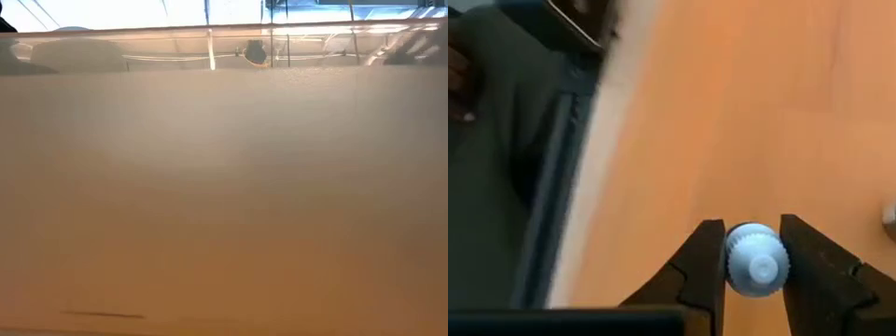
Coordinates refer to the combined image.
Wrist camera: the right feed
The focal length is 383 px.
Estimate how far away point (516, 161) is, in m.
0.399
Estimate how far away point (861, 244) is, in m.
0.144
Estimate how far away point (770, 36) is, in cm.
17.4
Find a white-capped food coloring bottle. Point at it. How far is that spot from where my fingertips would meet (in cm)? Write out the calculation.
Where the fingertips would meet: at (751, 230), depth ≈ 10.9 cm
White-capped food coloring bottle: at (756, 260), depth ≈ 8.4 cm
Forward = object depth − fingertip depth = 8.4 − 10.9 = -2.5 cm
Right of the fingertips ≈ -0.1 cm
Down from the fingertips ≈ 0.2 cm
Distance = √(forward² + right² + down²) = √((-2.5)² + (-0.1)² + 0.2²) = 2.5 cm
